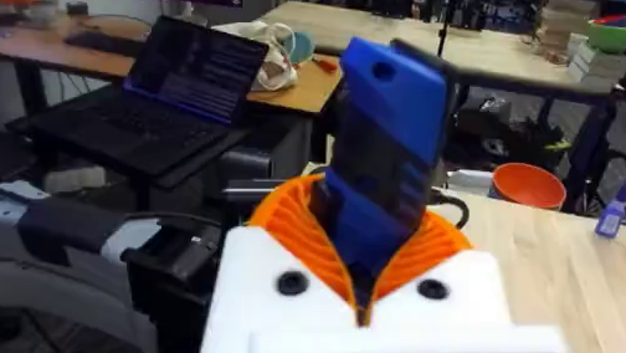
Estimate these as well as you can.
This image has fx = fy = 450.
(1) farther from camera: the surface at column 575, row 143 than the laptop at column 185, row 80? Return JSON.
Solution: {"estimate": true}
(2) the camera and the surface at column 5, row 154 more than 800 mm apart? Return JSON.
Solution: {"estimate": true}
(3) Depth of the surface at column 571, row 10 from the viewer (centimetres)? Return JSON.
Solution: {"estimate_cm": 217.6}
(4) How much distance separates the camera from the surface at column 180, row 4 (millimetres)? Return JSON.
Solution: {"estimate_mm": 2075}
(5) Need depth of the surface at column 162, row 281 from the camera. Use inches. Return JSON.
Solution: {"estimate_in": 14.8}
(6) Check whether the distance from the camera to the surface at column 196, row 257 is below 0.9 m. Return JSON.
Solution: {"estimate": true}
